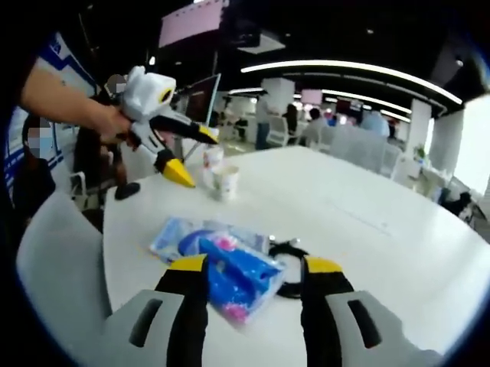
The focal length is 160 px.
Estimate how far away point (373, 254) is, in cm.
26.2
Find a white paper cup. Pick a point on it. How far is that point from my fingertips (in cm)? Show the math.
Where the fingertips would meet: at (265, 252), depth ≈ 12.8 cm
White paper cup: at (225, 176), depth ≈ 39.2 cm
Ahead = object depth - fingertip depth = 39.2 - 12.8 = 26.4 cm
Right of the fingertips ≈ -7.6 cm
Down from the fingertips ≈ -8.0 cm
Distance = √(ahead² + right² + down²) = √(26.4² + (-7.6)² + (-8.0)²) = 28.6 cm
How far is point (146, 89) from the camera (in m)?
0.156
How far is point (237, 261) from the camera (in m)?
0.218
